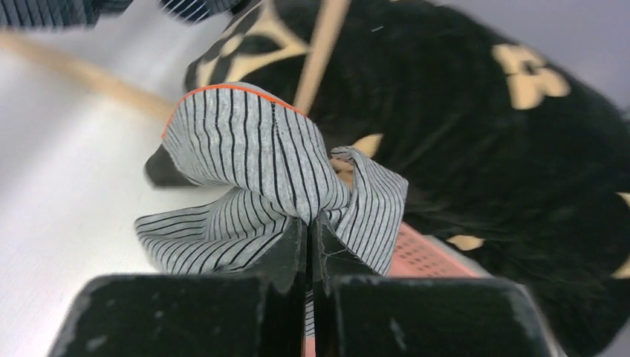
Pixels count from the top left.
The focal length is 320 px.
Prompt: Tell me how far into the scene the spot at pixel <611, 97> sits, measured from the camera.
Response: 0.521 metres.

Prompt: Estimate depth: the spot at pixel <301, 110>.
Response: 0.319 metres.

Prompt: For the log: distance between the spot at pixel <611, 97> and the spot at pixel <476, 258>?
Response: 0.361 metres.

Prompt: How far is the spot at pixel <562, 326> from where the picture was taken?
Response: 0.431 metres.

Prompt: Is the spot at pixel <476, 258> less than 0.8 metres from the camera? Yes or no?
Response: Yes.

